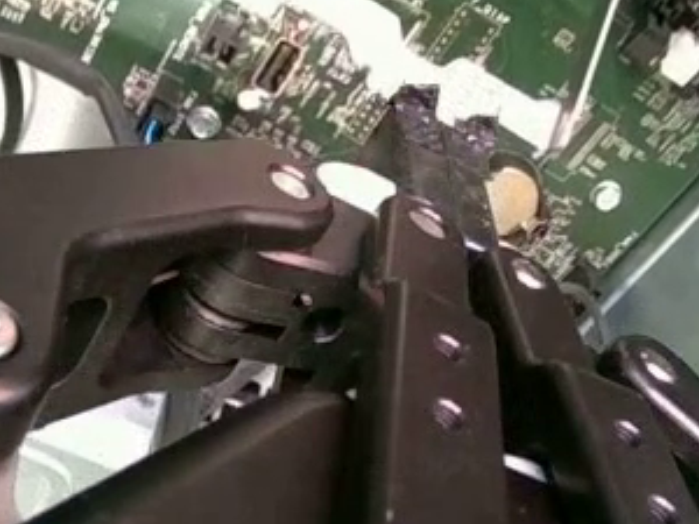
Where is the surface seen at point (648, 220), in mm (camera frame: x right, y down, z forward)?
(76, -11, 236)

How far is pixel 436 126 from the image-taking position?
16.5cm

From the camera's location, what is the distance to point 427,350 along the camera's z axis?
0.091 m

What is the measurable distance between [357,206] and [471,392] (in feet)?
0.187

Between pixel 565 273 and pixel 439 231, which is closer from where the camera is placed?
pixel 439 231

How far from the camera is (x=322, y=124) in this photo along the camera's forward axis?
221 mm

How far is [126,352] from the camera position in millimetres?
107

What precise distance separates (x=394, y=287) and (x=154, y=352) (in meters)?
0.030

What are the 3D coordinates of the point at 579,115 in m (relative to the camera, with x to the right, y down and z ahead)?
(0.054, -0.035, 0.219)

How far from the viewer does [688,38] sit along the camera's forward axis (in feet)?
0.628

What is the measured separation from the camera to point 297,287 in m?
0.112

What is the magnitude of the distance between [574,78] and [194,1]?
8.8cm

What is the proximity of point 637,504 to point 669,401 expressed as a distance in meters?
0.032

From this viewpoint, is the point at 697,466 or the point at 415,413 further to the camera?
the point at 697,466

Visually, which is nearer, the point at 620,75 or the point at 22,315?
the point at 22,315

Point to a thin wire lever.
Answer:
[604, 24]

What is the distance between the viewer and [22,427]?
7.1 centimetres

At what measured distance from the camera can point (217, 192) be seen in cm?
10.5
